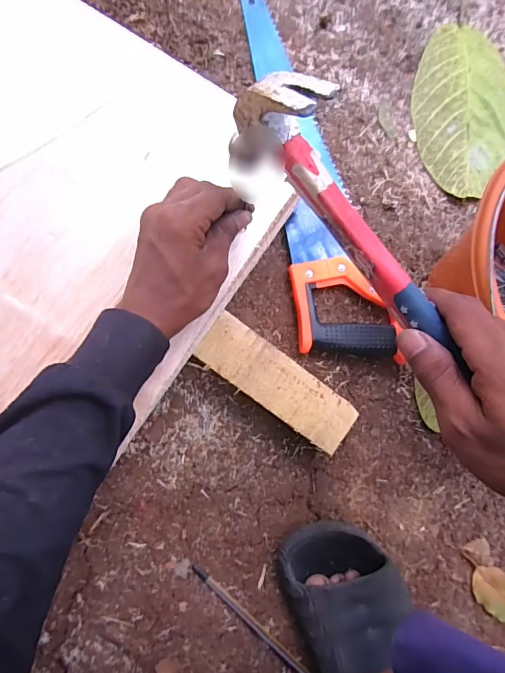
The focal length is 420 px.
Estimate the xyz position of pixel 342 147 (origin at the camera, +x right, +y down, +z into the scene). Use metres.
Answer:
(0.109, -0.228, 0.503)

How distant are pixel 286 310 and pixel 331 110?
0.251m

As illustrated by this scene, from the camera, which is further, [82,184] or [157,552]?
[157,552]

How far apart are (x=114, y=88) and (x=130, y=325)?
0.242m

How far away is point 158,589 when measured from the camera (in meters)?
0.429

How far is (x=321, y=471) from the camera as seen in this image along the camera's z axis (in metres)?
0.459

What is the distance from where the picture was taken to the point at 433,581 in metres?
0.461

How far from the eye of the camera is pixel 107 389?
269 mm

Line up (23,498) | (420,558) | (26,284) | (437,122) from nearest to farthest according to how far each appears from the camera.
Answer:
1. (23,498)
2. (26,284)
3. (420,558)
4. (437,122)

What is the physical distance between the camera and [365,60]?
1.697 ft

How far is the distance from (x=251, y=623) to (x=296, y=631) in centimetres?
5.0

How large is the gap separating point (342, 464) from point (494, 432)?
273 millimetres

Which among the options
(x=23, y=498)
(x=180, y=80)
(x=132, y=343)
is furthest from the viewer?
(x=180, y=80)

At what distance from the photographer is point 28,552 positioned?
233mm

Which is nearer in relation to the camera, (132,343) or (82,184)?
(132,343)

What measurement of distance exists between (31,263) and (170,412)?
19.7 centimetres

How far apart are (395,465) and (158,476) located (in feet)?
0.868

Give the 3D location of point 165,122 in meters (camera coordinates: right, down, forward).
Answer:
(-0.080, -0.199, 0.391)

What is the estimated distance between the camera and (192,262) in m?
0.303

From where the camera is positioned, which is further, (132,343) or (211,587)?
(211,587)

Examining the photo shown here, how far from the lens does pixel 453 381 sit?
22.6cm

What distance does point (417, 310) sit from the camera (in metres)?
0.240

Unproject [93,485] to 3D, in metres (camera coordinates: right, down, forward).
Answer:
(-0.107, 0.100, 0.279)
